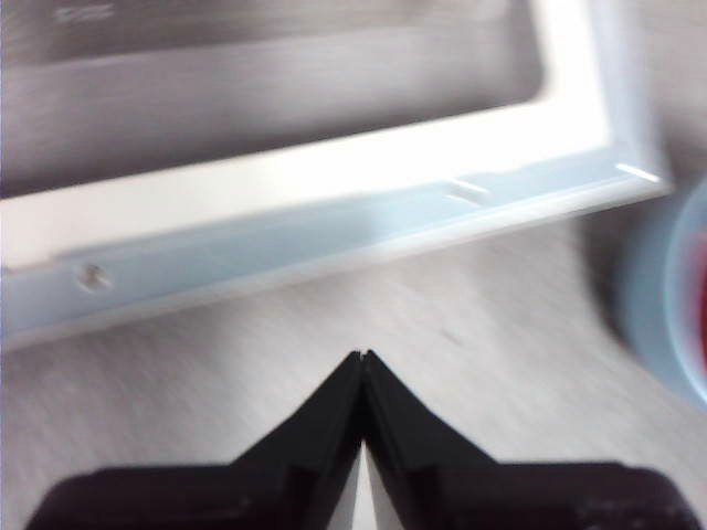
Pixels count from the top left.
Checking: how far is the spot at (x=517, y=411) from my camera right now in centimetres? Just the number. -> 23.0
Quick one: depth of the spot at (x=99, y=91) in centimetres? Just the number. -> 18.3
distance camera the spot at (x=679, y=428)
Answer in centimetres. Just the number. -> 25.6
Which one is closer to the lens, the spot at (x=341, y=486) or the spot at (x=570, y=165), in this image? -> spot at (x=341, y=486)
depth of the spot at (x=124, y=202)
Answer in centimetres. Just the number. -> 18.5
What's the z-distance of the spot at (x=24, y=42) from the camera in centimetres? Just the number. -> 17.6
